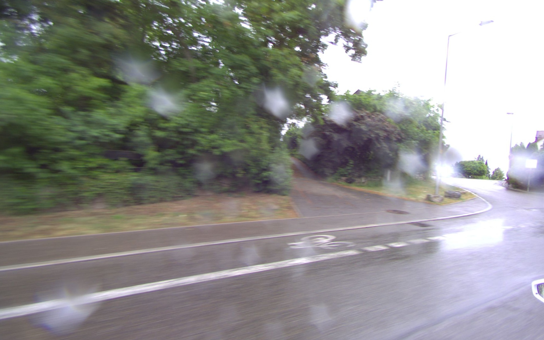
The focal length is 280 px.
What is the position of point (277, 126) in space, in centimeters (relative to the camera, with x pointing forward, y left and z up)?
(1527, -30, 229)

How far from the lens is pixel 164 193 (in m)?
8.22

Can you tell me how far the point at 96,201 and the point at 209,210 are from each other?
2826 mm

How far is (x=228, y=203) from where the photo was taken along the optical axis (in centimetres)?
868

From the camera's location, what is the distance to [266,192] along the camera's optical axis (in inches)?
396

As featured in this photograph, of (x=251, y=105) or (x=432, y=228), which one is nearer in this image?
(x=432, y=228)

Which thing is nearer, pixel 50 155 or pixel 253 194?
pixel 50 155

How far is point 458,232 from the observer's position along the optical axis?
6.90 m

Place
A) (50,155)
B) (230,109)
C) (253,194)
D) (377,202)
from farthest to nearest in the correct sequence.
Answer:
1. (377,202)
2. (253,194)
3. (230,109)
4. (50,155)

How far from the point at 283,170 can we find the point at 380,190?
5.61 metres

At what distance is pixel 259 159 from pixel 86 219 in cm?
526

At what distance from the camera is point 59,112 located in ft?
24.8

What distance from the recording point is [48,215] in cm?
626

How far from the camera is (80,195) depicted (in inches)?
270

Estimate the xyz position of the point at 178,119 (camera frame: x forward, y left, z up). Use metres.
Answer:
(7.46, 2.47, 1.29)

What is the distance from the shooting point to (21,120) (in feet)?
17.6

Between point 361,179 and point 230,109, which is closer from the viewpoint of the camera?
point 230,109

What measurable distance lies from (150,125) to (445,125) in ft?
63.4

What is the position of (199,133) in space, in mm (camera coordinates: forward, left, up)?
(8060, 2086, 999)

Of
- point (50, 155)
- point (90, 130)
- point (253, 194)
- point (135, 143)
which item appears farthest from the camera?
point (253, 194)

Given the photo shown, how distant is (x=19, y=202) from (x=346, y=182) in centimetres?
1206

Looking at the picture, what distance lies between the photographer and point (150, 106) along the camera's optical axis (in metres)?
8.27

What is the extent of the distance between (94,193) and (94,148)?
1.09 metres
